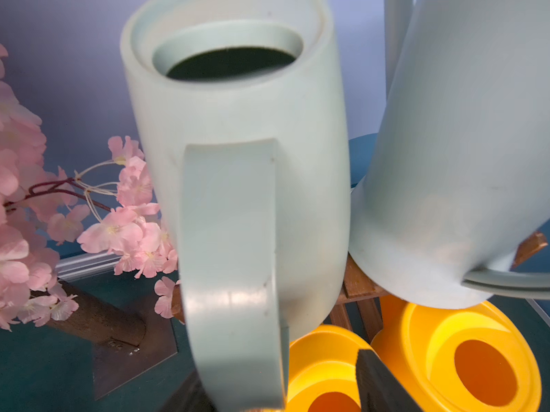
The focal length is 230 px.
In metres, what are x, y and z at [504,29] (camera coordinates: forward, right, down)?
(0.070, 0.072, -0.052)

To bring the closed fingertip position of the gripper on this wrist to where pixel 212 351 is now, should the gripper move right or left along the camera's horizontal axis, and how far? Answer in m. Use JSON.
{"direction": "left", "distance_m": 0.021}

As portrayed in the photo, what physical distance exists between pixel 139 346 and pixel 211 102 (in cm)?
50.1

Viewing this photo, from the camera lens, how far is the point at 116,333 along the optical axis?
38.1 cm

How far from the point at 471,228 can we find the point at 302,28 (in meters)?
0.118

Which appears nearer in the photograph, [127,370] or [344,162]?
[344,162]

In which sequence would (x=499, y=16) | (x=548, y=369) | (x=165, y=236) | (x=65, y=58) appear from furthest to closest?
(x=548, y=369)
(x=65, y=58)
(x=165, y=236)
(x=499, y=16)

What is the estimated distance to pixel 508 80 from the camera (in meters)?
0.073

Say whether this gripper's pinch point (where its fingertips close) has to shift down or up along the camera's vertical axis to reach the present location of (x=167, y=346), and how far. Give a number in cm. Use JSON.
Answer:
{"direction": "down", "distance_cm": 18.4}

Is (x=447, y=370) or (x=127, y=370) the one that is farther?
(x=127, y=370)

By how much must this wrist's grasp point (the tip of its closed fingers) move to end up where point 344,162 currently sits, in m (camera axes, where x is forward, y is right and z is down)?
(0.007, 0.023, -0.073)

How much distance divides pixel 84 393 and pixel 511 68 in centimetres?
61.1

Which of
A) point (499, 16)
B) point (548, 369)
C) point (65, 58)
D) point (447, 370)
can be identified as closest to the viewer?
point (499, 16)

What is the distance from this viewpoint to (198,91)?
0.069m

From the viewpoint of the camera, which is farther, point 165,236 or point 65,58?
point 65,58

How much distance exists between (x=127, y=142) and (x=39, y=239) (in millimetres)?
110

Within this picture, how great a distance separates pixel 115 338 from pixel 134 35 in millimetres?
448

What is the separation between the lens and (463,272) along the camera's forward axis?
0.132m

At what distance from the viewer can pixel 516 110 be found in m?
0.075

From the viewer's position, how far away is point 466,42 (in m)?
0.079

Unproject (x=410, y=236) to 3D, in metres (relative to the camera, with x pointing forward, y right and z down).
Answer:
(0.136, 0.084, 0.018)

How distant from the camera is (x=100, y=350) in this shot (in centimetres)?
43.1

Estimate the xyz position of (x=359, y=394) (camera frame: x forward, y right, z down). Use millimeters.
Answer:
(81, 32, 66)

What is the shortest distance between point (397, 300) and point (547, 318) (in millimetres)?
446

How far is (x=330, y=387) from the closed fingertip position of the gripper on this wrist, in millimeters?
86

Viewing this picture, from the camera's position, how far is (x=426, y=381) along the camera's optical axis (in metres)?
0.142

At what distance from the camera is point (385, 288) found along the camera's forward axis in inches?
6.38
